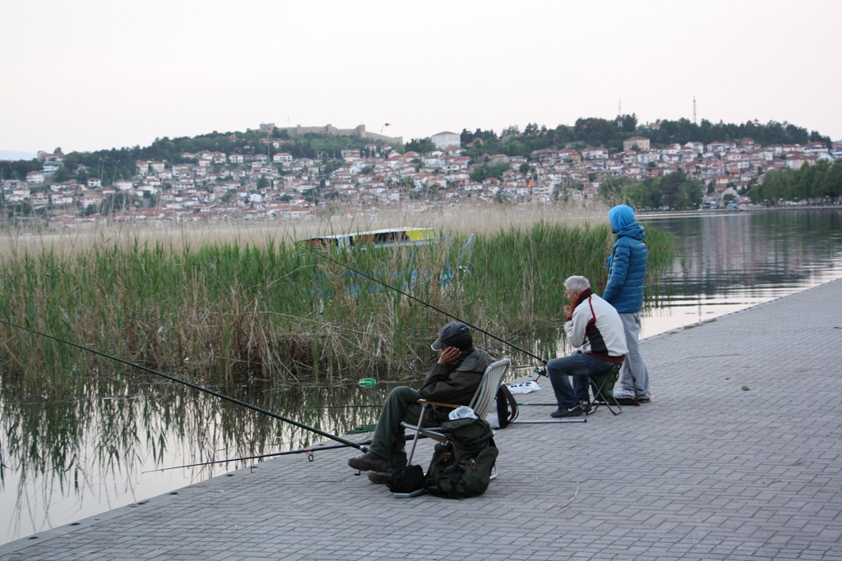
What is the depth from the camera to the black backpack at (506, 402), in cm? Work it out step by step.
Edge pixels: (501, 384), (505, 427)
Actual span parallel to the image plane ≈ 36.3 cm
Apparent span = √((505 − 501)² + (427 − 384)²) = 43 px
Focal length ≈ 860 px
Distance = focal length × actual span ÷ apparent span = 860 × 36.3 ÷ 43 = 726.0 cm
